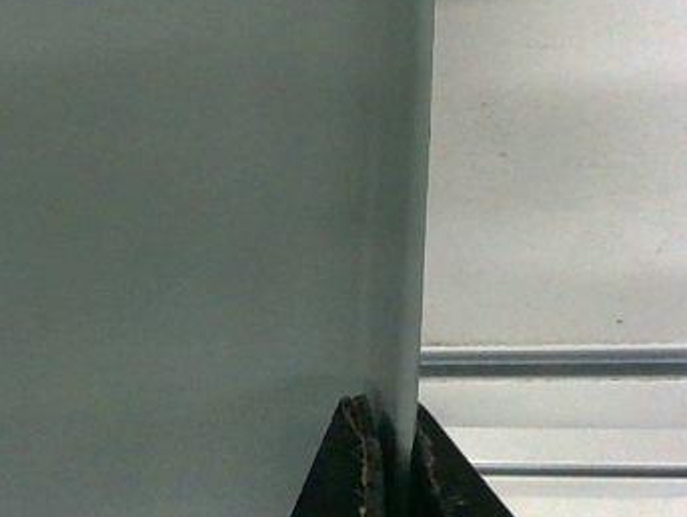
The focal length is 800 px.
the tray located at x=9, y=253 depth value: 5 in.
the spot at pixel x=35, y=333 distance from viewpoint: 5 in.
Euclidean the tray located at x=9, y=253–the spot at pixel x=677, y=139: 8 in.
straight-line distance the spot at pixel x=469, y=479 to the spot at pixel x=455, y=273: 6 in.
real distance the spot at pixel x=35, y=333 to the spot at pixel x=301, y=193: 2 in.
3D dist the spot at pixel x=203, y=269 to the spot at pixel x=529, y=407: 6 in.
